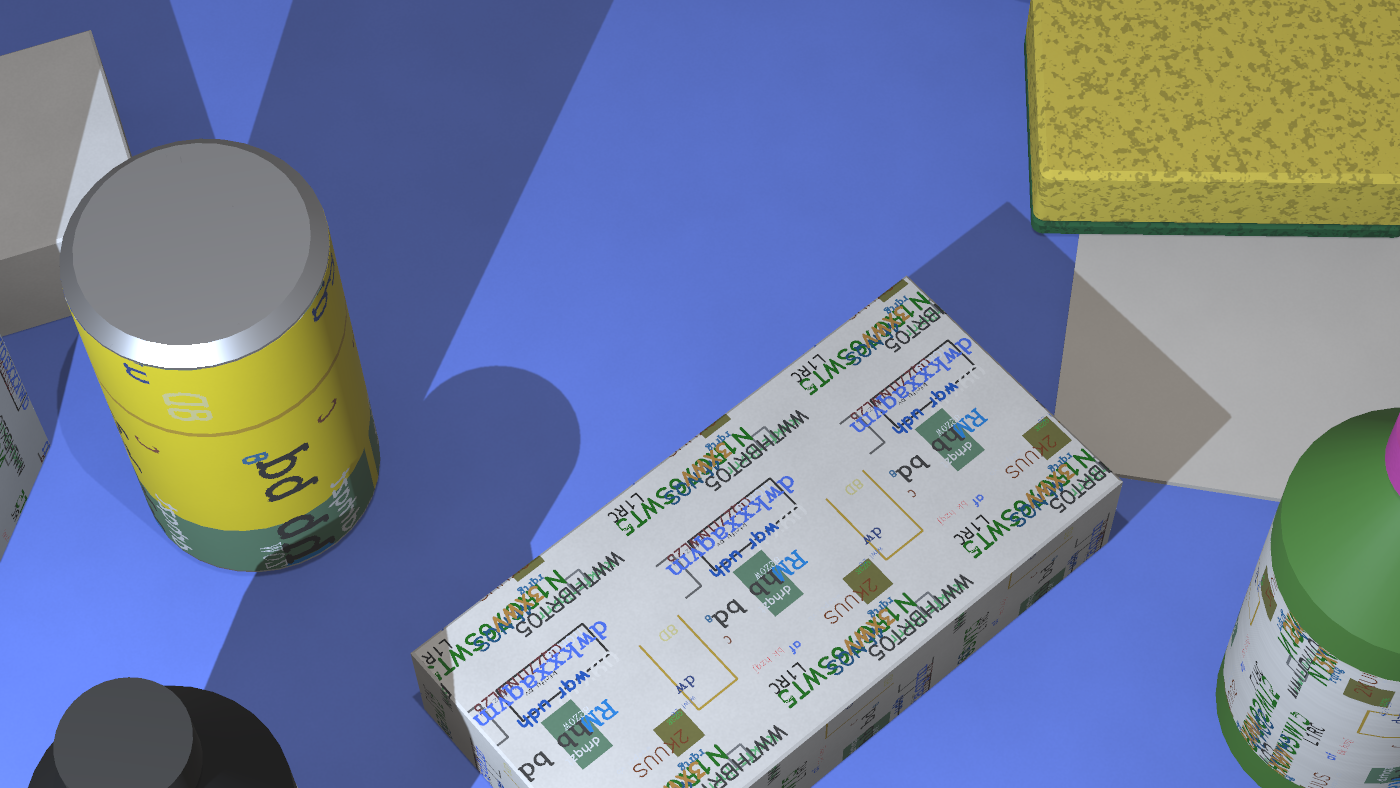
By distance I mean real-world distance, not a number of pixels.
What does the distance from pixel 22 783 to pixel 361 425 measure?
0.130m

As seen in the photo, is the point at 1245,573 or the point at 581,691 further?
the point at 1245,573

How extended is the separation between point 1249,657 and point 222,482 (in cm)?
26.5

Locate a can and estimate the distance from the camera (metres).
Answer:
(225, 351), 0.688 metres

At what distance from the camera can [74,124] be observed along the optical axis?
818 millimetres

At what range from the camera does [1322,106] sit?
822 millimetres

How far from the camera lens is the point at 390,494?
80.3 cm

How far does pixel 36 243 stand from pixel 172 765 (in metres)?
0.230

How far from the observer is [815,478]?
761 millimetres

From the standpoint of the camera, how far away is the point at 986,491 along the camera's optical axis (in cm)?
75.8

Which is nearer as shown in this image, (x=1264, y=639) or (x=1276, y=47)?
(x=1264, y=639)

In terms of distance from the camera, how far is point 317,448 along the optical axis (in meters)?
0.746

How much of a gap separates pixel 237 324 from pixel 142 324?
0.023 metres

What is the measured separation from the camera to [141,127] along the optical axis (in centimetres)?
86.4

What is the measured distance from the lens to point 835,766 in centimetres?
76.1

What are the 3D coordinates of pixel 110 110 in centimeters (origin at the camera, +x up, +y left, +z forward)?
(8.1, 16.8, 82.0)

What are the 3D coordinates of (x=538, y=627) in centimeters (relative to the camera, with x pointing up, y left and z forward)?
(-6.0, 4.2, 74.1)
